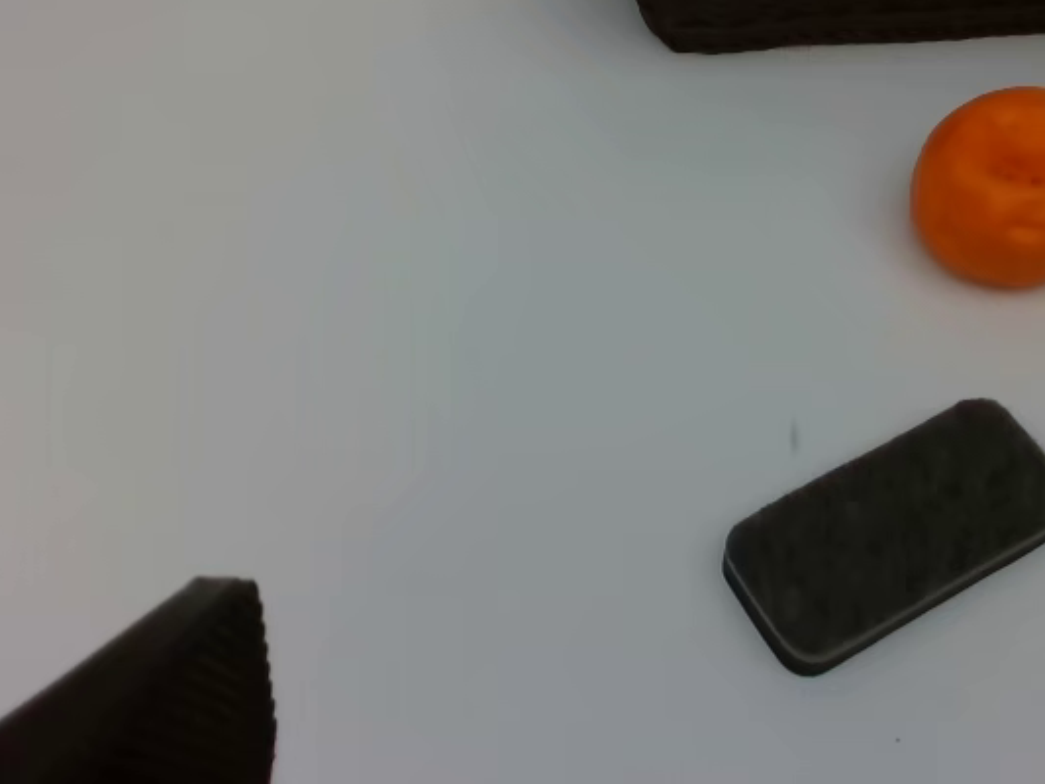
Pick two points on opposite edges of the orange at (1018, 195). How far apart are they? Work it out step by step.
Real size ≈ 7.3 cm
Opposite edges: (1018, 89), (1018, 287)
Size in the image = 287 − 89 = 198 px
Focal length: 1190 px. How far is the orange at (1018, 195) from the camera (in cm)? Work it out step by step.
Distance = focal length × real size / size in the image = 1190 × 7.3 / 198 = 43.9 cm
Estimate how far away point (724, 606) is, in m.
0.38
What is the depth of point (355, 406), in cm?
42.3
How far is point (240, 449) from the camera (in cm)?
41.3
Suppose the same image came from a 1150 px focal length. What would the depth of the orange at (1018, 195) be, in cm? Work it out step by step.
Distance = focal length × real size / size in the image = 1150 × 7.3 / 198 = 42.4 cm
